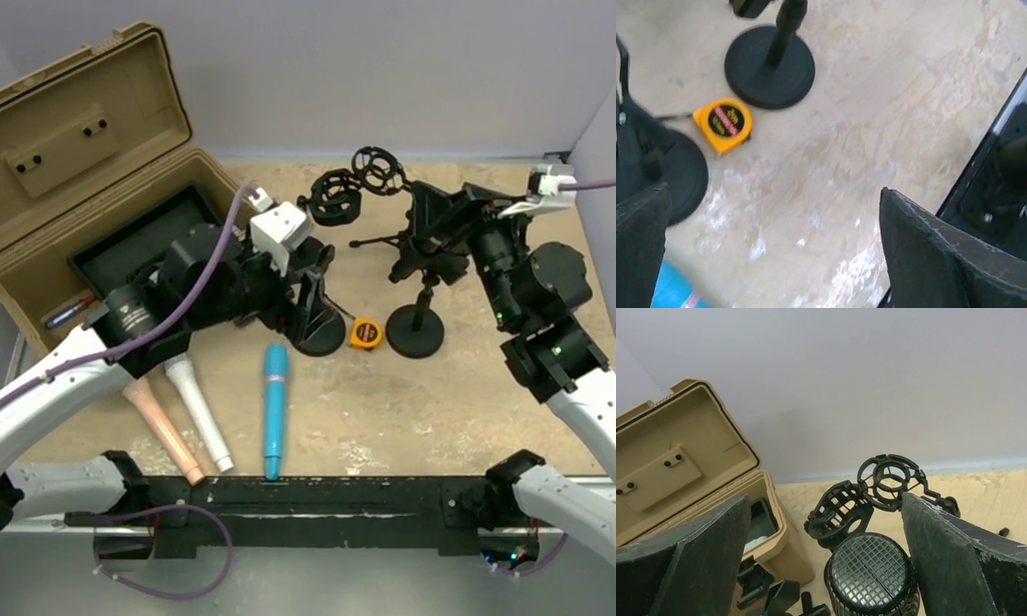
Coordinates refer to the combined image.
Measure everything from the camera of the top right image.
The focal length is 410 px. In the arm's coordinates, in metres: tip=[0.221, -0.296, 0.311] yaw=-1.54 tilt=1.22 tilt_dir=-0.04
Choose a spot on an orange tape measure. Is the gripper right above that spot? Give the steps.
Orange tape measure: pixel (723, 124)
Where the gripper would land: (730, 255)
Gap right in the image ≈ -0.017 m
Gap up in the image ≈ 0.135 m
Image right, in the arm's axes = (cos(yaw), sin(yaw)) = (cos(-1.54), sin(-1.54)) = (0.031, -1.000)
Image up, in the arm's axes = (-sin(yaw), cos(yaw)) = (1.000, 0.031)
Move = gap right × image right + gap up × image up = -0.017 × (0.031, -1.000) + 0.135 × (1.000, 0.031) = (0.134, 0.021) m
New position = tip + move = (0.221, -0.296) + (0.134, 0.021) = (0.355, -0.275) m
Distance to move = √(0.134² + 0.021²) = 0.136 m
Lined up (within 0.02 m)? 0.136 ≥ 0.02, so no
